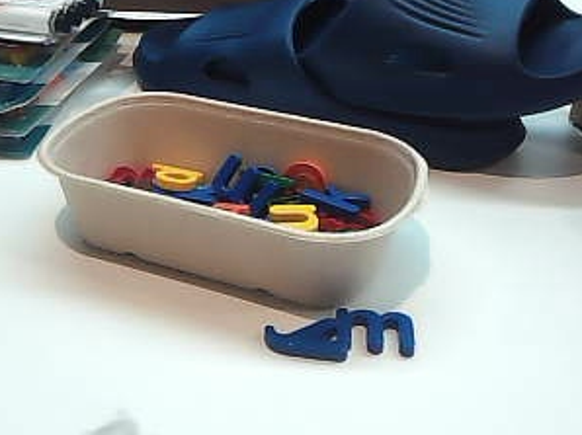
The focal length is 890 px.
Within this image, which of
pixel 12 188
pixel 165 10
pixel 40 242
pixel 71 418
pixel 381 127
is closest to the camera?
pixel 71 418

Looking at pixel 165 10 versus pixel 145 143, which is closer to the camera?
pixel 145 143

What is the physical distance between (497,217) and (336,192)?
91mm

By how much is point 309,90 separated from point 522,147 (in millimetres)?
140

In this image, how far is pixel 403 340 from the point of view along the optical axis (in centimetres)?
39.2

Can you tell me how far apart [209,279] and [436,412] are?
0.409 feet

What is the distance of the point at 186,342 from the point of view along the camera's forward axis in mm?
389

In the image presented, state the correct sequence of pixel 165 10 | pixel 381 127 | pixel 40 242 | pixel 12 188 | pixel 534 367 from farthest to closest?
pixel 165 10 → pixel 381 127 → pixel 12 188 → pixel 40 242 → pixel 534 367

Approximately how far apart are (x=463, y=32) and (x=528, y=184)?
0.10 m

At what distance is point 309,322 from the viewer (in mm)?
404

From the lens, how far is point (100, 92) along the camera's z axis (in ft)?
2.03

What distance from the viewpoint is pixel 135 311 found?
406mm

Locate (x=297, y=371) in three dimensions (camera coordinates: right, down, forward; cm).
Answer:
(0.2, 6.3, 37.7)

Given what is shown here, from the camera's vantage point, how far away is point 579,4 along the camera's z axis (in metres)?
0.85

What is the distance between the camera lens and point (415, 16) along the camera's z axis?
51.2 cm

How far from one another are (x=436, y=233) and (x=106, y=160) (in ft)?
0.60

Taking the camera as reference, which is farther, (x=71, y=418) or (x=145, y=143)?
(x=145, y=143)

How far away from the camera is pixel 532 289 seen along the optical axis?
43.7cm

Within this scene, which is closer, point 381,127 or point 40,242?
point 40,242

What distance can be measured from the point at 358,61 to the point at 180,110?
112 mm

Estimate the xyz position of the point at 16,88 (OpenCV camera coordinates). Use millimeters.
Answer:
(-171, -80, 538)

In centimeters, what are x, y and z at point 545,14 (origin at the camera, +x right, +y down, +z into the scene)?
(15.5, -12.4, 54.4)

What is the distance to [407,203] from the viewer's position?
0.42 m
